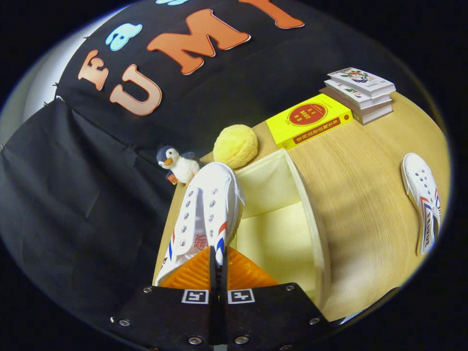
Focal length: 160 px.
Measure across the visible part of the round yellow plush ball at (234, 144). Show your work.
Actual span ≈ 13.6 cm
Edges: (217, 137), (256, 153)
Span in the image = √((256 − 217)² + (153 − 137)²) = 42 px
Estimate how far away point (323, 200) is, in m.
0.279
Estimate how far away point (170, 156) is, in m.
0.606
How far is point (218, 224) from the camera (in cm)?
14.6
